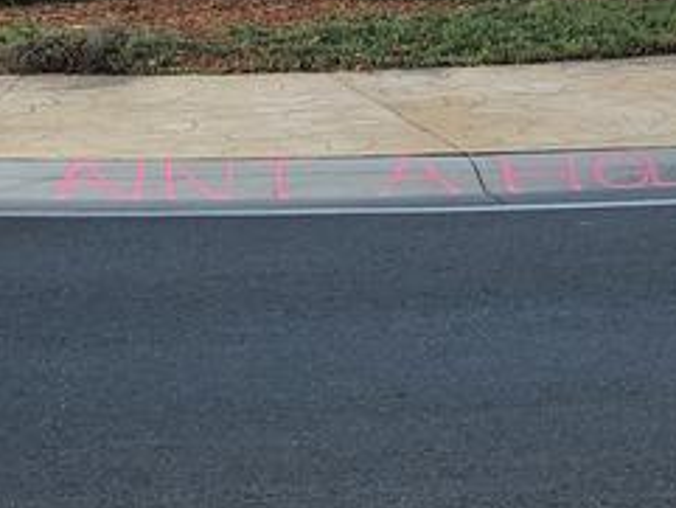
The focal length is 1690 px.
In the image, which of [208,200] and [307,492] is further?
[208,200]

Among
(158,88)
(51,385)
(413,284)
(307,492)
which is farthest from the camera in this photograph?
(158,88)

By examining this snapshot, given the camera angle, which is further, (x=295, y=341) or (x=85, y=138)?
(x=85, y=138)

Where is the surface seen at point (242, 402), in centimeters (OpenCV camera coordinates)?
(-30, 47, 539)

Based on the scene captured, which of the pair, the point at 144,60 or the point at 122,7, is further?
the point at 122,7

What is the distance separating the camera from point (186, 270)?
7069mm

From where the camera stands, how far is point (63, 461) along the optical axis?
486 centimetres

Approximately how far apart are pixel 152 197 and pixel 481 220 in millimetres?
1679

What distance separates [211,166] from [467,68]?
3.64 m

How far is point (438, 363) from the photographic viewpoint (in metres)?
5.83

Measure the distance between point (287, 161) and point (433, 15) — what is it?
5.60 meters

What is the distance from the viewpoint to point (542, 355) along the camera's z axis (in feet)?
19.5

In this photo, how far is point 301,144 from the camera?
31.3 ft

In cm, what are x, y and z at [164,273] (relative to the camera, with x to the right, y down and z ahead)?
(-72, 8, 702)

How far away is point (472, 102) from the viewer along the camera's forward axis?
10870 millimetres

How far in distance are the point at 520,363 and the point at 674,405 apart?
61cm

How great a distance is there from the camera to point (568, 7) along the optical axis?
1487 cm

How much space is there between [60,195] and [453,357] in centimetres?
329

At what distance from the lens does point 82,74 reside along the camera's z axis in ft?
38.8

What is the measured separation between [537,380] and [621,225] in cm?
246

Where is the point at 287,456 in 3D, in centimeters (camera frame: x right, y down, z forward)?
(-15, 58, 493)

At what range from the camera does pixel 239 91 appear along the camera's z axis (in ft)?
36.7

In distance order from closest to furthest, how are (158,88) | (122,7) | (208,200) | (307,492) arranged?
1. (307,492)
2. (208,200)
3. (158,88)
4. (122,7)
